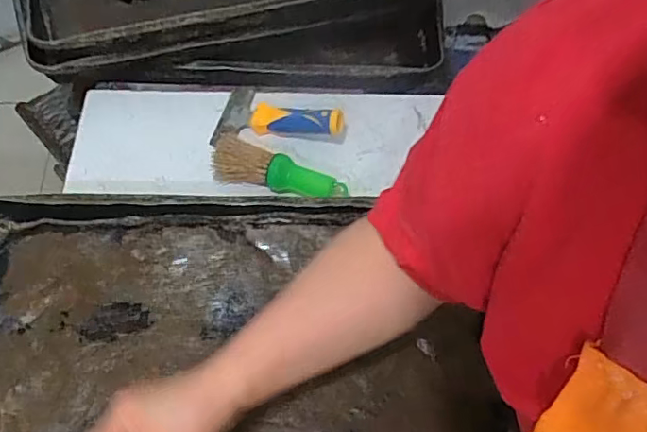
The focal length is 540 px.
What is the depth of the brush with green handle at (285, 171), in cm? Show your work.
Edge pixels: (215, 142), (348, 195)
Real size ≈ 16.6 cm
Size in the image = √((348 - 215)² + (195 - 142)²) = 143 px
Depth = focal length × real size / size in the image = 540 × 16.6 / 143 = 62.7 cm
